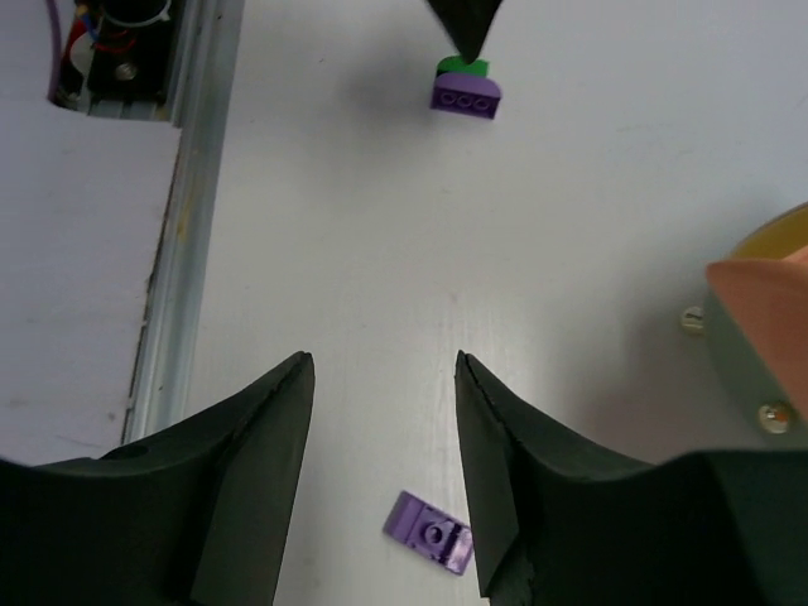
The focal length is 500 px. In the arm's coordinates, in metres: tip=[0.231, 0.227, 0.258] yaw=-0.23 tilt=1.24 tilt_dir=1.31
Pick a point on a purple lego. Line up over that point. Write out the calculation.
Purple lego: pixel (417, 524)
Spot straight below the gripper: (367, 440)
Error right in the picture ≈ 0.036 m
Error up in the picture ≈ -0.058 m
Picture right, in the arm's axes = (cos(yaw), sin(yaw)) = (cos(-0.23), sin(-0.23)) = (0.974, -0.228)
Picture up, in the arm's axes = (-sin(yaw), cos(yaw)) = (0.228, 0.974)
Move = error right × picture right + error up × picture up = 0.036 × (0.974, -0.228) + (-0.058) × (0.228, 0.974) = (0.022, -0.065) m
Goal = tip + move = (0.231, 0.227) + (0.022, -0.065) = (0.253, 0.162) m
Distance to move = √(0.022² + (-0.065)²) = 0.069 m
Lined up before the move (within 0.02 m)? 0.069 ≥ 0.02, so no
